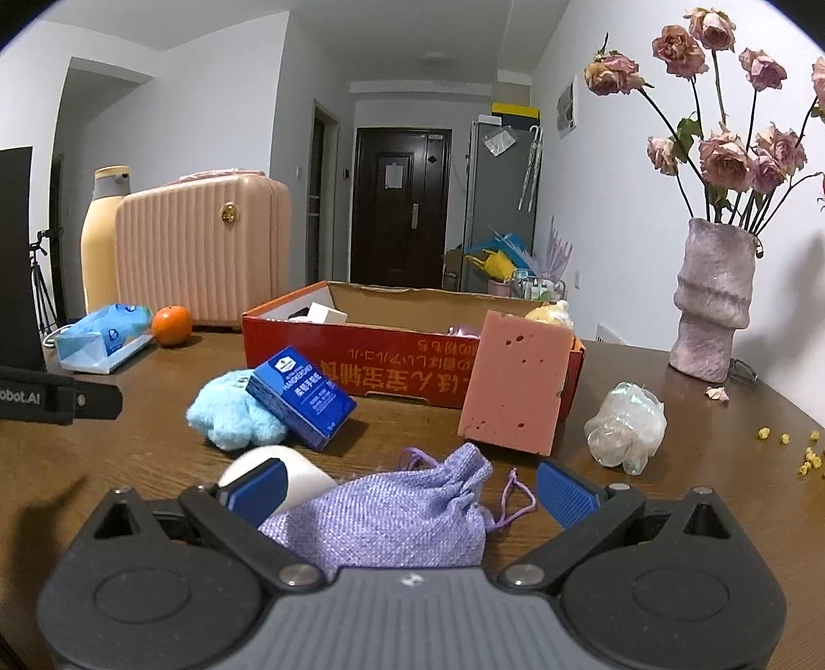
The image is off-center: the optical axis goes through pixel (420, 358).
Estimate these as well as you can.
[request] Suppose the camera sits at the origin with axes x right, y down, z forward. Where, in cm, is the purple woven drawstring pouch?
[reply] [-0.1, 5.9, 14.7]
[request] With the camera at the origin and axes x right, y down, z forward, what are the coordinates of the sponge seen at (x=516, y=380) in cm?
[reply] [7.7, 0.6, 27.9]
